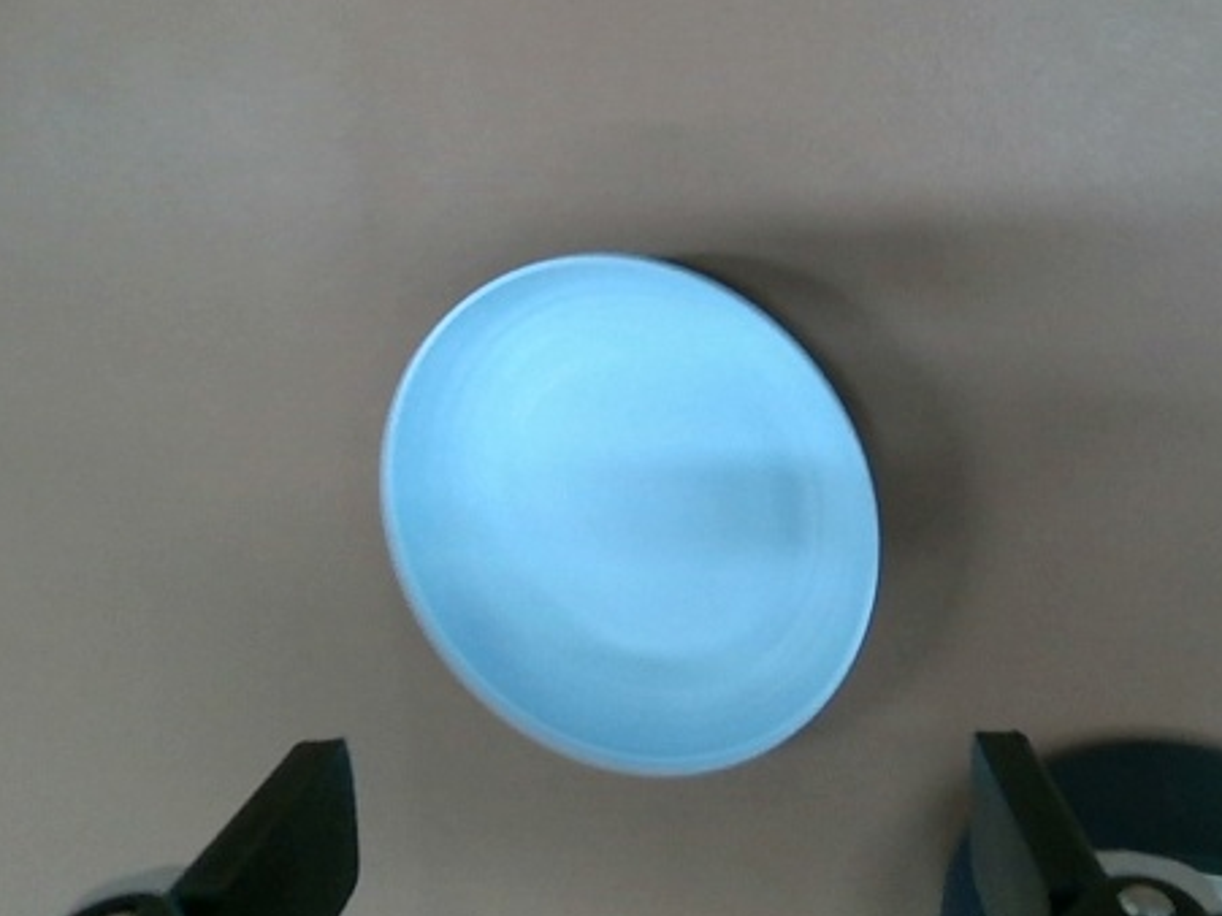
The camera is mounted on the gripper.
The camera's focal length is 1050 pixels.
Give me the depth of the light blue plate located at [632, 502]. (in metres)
0.407 m.
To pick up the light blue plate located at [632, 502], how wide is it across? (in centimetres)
19.3 cm.
